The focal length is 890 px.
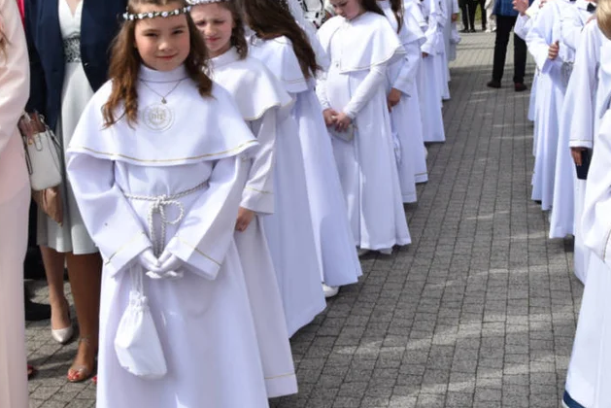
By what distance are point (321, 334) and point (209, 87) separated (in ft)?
6.79

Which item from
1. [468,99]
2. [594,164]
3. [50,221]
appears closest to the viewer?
[594,164]

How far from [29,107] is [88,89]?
329mm

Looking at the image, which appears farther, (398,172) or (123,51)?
(398,172)

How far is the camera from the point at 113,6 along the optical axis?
4478 mm

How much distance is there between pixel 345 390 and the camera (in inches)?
175

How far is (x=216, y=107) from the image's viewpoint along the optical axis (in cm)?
358

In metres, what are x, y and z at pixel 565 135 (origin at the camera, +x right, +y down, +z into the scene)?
(1.90, -0.50, 6.35)

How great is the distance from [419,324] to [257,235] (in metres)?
1.42

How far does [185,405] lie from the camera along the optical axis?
11.7 ft

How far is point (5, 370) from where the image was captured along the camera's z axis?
3.99 meters

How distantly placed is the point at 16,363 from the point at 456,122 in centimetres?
857

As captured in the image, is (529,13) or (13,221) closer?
(13,221)

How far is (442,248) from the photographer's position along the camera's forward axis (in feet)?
21.8

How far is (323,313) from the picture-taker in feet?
18.1

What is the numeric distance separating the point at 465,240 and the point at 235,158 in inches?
142

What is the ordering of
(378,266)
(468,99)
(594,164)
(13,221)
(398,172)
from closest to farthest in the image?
(594,164) → (13,221) → (378,266) → (398,172) → (468,99)

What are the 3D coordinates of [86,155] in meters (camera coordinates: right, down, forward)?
(-0.85, -0.19, 3.53)

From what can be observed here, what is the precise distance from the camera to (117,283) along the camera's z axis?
3525mm

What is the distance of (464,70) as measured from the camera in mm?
16915

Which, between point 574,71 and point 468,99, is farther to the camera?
point 468,99

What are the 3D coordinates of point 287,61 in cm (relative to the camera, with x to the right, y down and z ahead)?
(-11, -82, 510)

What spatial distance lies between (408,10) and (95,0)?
5.27 metres
